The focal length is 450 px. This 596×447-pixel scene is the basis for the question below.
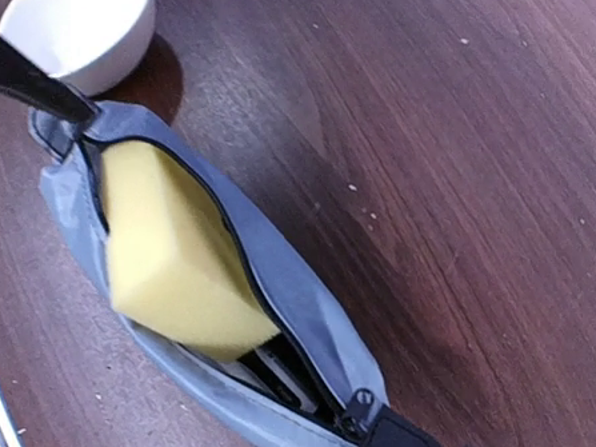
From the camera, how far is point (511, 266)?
26.2 centimetres

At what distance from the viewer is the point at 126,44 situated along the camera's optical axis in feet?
0.822

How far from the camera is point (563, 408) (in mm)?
235

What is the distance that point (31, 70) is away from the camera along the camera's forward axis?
0.119m

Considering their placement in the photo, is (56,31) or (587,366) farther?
(56,31)

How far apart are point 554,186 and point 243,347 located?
23.6 cm

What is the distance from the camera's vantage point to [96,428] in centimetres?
24.2

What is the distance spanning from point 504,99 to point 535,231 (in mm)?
99

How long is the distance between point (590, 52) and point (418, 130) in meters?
0.186

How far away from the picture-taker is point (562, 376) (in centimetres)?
24.1

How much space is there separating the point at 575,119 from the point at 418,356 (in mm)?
213

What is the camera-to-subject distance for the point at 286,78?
30.1cm

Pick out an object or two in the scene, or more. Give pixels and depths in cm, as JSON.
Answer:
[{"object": "sponge", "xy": [174, 252], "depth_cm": 13.9}, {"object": "pouch", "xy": [300, 306], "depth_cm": 16.4}]

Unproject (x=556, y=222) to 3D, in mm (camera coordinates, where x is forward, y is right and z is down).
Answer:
(268, 172, -2)

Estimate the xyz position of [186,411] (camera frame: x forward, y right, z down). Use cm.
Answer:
(24.4, -6.7, 10.9)

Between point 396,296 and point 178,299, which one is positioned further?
point 396,296

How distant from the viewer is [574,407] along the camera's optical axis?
0.770 ft

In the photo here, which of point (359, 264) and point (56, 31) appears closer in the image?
point (359, 264)
